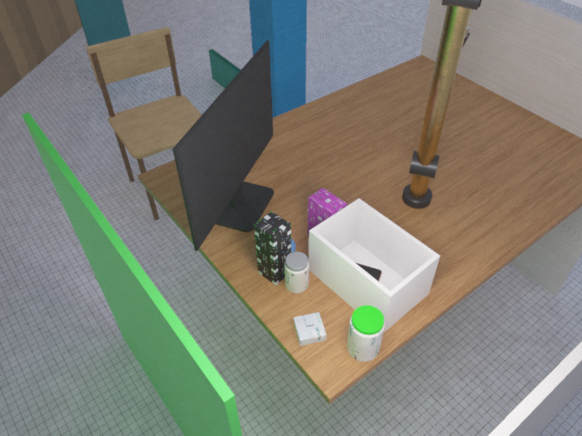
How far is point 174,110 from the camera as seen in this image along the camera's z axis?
9.199 feet

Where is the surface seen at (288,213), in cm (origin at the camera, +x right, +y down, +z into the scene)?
(-0.7, -1.6, 170.4)

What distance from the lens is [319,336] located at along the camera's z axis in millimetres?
1339

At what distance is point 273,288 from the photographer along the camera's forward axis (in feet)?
4.875

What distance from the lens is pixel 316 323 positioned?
136.7 cm

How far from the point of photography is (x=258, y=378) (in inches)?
85.94

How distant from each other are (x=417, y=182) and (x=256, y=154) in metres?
0.547

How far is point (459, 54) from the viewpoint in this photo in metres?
1.273

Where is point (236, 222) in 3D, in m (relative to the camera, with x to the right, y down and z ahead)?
(-0.178, 0.016, 1.662)

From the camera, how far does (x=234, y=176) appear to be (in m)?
1.601

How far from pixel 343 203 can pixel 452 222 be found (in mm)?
419

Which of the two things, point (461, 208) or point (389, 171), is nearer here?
point (461, 208)

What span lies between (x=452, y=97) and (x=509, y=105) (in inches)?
9.56

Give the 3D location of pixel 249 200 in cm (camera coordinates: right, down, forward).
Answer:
(-13.9, -6.0, 173.6)

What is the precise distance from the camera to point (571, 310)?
239.6cm

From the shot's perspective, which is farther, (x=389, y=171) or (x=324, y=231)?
(x=389, y=171)

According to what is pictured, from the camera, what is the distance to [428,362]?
2.219 m

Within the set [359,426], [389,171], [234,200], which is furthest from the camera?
[359,426]

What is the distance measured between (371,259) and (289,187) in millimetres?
419

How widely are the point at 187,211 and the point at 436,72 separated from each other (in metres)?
0.753

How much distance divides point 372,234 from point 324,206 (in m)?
0.172

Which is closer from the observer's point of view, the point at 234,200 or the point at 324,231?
the point at 324,231

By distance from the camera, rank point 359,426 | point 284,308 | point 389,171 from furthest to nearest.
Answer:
point 359,426
point 389,171
point 284,308
